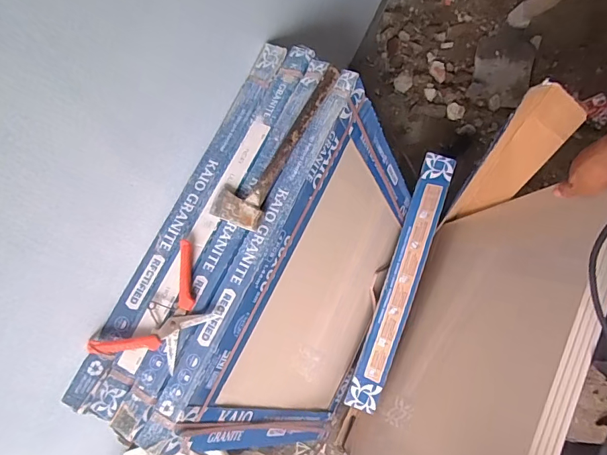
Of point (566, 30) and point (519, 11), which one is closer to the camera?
point (519, 11)

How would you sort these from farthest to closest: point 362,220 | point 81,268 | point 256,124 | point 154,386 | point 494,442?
point 362,220, point 494,442, point 256,124, point 154,386, point 81,268

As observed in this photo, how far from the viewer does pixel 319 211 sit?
1029 mm

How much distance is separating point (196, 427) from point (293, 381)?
41.8 centimetres

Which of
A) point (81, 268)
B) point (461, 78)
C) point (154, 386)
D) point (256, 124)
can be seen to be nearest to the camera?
point (81, 268)

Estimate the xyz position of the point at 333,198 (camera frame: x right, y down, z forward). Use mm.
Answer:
(72, -69, 1026)

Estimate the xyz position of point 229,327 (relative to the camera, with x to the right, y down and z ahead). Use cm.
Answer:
(-10.3, 14.0, 59.0)

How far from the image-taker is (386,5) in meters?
1.309

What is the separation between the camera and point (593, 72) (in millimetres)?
1263

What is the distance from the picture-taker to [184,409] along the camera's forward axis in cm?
55.6

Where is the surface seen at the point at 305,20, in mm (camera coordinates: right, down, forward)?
(6, -772, 1578)

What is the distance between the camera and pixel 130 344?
55.8cm

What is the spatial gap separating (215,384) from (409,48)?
3.623 ft

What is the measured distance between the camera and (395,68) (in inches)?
49.31

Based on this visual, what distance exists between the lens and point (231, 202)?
1.969ft

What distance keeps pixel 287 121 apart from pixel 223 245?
0.210 metres

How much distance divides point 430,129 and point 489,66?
29.7cm

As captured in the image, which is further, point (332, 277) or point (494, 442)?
point (332, 277)

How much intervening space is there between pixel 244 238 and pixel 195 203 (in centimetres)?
9.2

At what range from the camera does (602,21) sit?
1.280 metres

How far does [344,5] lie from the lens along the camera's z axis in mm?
1563

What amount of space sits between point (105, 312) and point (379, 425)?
682 mm

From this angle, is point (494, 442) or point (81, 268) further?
point (494, 442)
